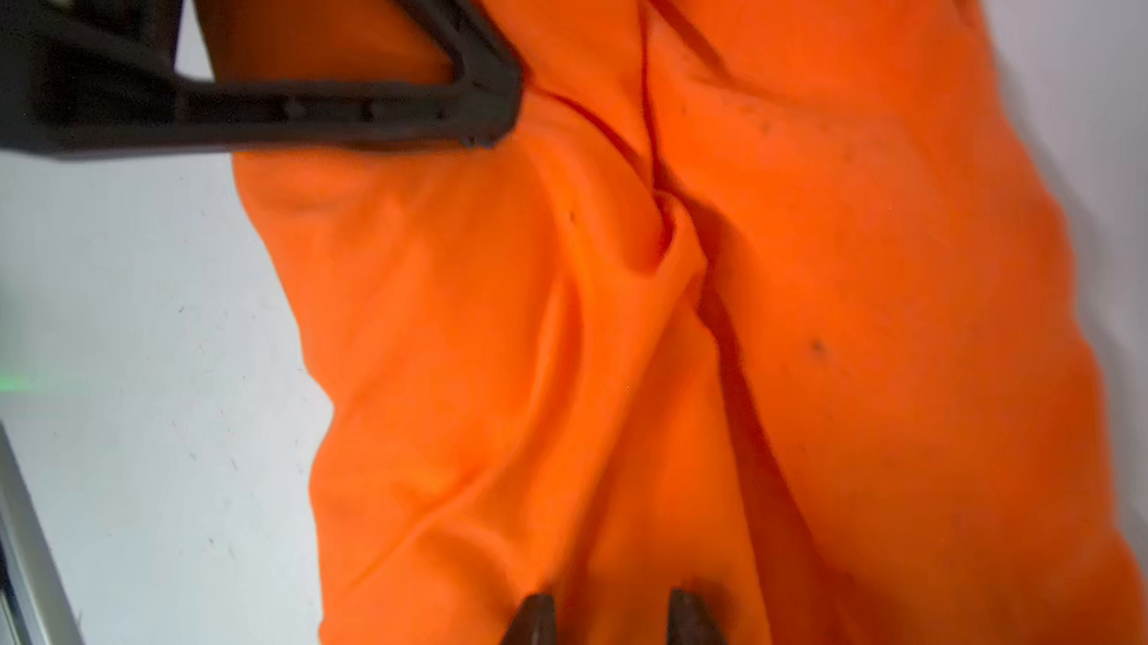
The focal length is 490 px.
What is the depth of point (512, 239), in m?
0.105
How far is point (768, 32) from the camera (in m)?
0.107
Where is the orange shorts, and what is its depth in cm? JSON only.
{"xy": [846, 362], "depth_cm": 9.9}
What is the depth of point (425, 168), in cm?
10.6
